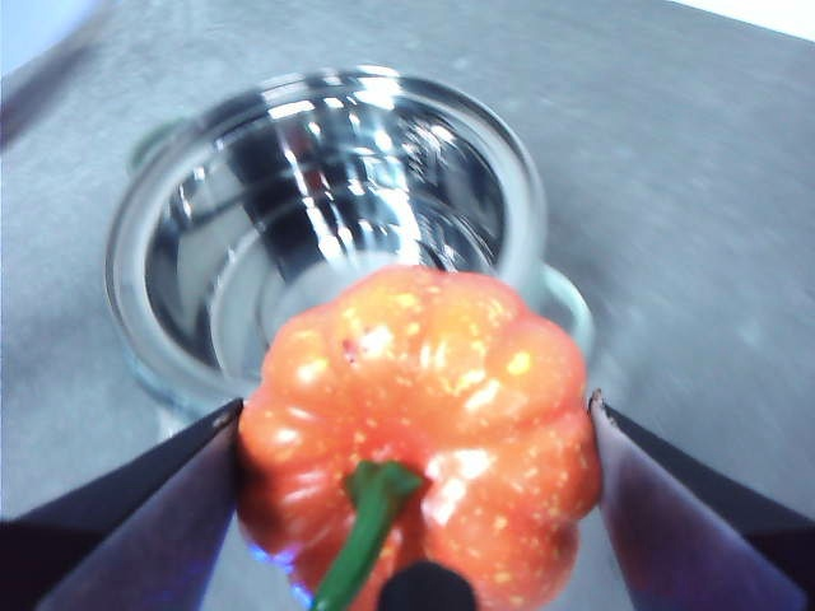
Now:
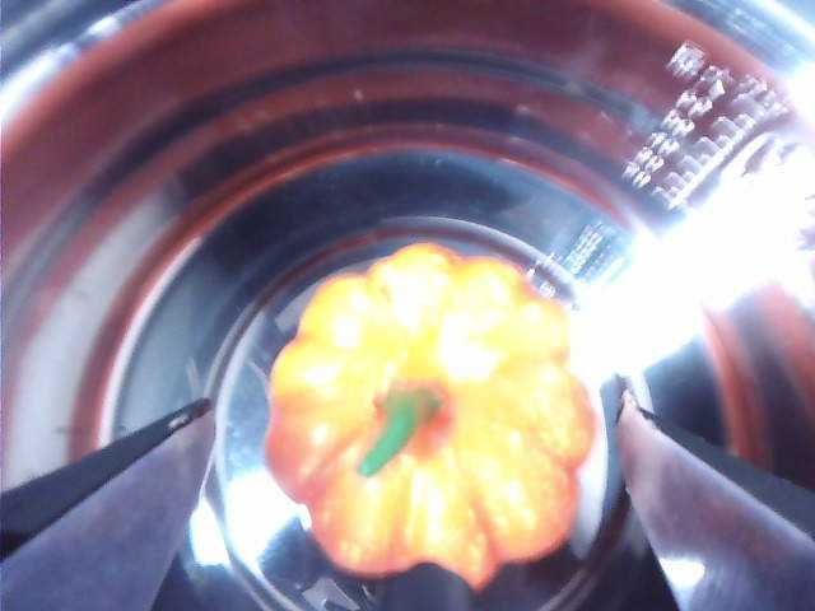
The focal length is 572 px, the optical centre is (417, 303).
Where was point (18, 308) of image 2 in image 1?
[181, 277]
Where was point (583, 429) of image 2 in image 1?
moved
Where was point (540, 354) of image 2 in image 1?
moved
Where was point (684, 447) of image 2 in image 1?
on the gripper
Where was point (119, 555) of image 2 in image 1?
on the gripper
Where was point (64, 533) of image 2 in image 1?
on the gripper
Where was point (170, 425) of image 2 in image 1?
on the gripper
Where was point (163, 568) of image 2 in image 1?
on the gripper
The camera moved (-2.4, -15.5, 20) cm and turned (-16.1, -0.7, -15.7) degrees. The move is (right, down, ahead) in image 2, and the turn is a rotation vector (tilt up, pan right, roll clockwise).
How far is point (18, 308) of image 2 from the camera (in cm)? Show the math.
Same point in image 1: (181, 277)
Lens distortion: small
Corrected for the turn = (181, 277) rotated by (16.1, 0.7, 15.7) degrees = (212, 44)
Shift in y = 44 - 308 = -264 px
Pixels from centre = 44 - 303 = -259 px
Depth = (focal length × move down - pixels from centre × move ahead) / shift = (572 × (-15.5) - (-259) × 20) / (-264) = (-8866 - (-5180)) / (-264) = -3686 / (-264) = 14.0 cm
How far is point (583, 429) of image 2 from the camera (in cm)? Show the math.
Same point in image 1: it moved, so can't triangulate
Estimated depth ≈ 11.9 cm
